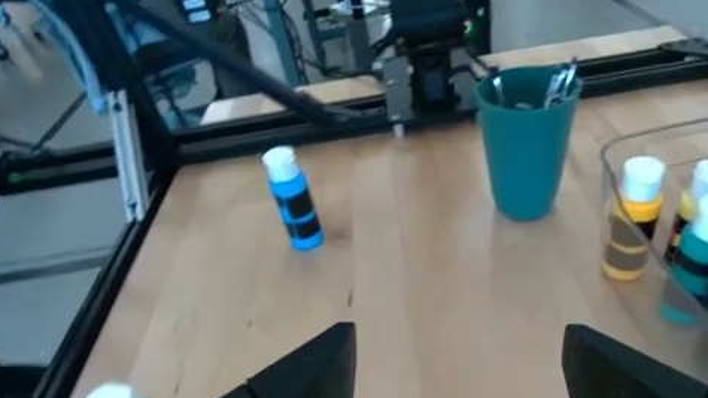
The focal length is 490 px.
Input: If a caption for this image read 'the cup is on the left, the blue bottle @ (288, 178) is on the right', would the caption contain an error?
Output: yes
Input: Measuring horizontal pixel position from the image's left edge, is the cup farther from that edge than the blue bottle @ (288, 178)?
Output: yes
